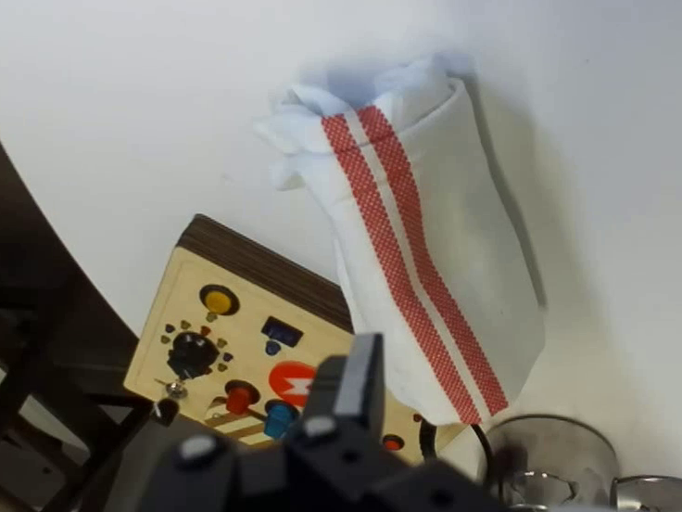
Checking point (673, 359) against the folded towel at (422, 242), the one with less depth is the folded towel at (422, 242).
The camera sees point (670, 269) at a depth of 13 inches.
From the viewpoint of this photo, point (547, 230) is 13 inches away.
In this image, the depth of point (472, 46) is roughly 12 inches.
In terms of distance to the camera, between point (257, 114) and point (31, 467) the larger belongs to point (31, 467).
